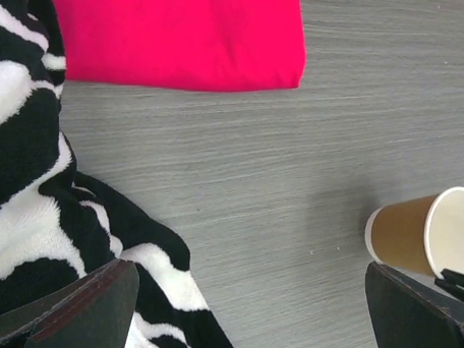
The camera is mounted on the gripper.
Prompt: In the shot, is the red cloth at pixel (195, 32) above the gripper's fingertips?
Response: yes

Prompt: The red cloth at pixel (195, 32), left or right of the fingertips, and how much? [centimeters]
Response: 4.7 to the left

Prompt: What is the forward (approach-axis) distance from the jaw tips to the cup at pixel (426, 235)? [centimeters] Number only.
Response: 12.2

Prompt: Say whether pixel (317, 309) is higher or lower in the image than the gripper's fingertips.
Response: lower

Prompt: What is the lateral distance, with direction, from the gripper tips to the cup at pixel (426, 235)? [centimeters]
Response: 14.5 to the right

